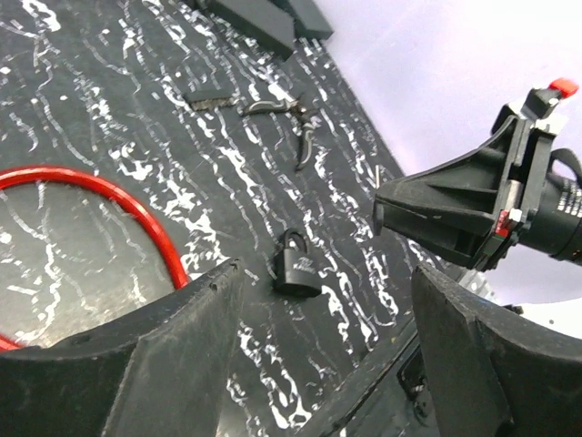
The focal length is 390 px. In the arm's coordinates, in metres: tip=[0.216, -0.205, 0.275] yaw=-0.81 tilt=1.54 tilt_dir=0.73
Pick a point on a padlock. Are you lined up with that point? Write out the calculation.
Padlock: pixel (297, 281)
Where the gripper would land if it went straight down: (107, 396)
Offset right in the image ≈ 0.154 m
Offset up in the image ≈ 0.146 m
Image right, in the arm's axes = (cos(yaw), sin(yaw)) = (cos(-0.81), sin(-0.81)) = (0.689, -0.724)
Image up, in the arm's axes = (-sin(yaw), cos(yaw)) = (0.724, 0.689)
Move = offset right × image right + offset up × image up = 0.154 × (0.689, -0.724) + 0.146 × (0.724, 0.689) = (0.212, -0.011) m
New position = tip + move = (0.216, -0.205) + (0.212, -0.011) = (0.428, -0.216) m
Length of the move = √(0.212² + (-0.011)²) = 0.212 m
Lined up (within 0.02 m)? 0.212 ≥ 0.02, so no
